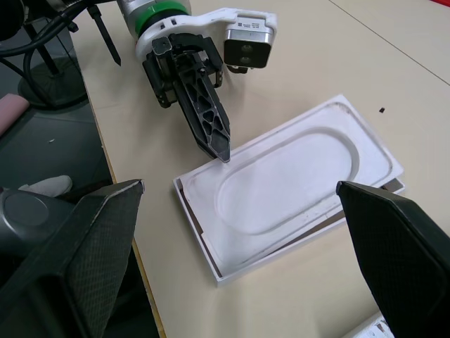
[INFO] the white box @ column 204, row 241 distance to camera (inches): 9
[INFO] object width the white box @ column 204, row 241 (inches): 4
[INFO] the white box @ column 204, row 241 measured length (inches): 7
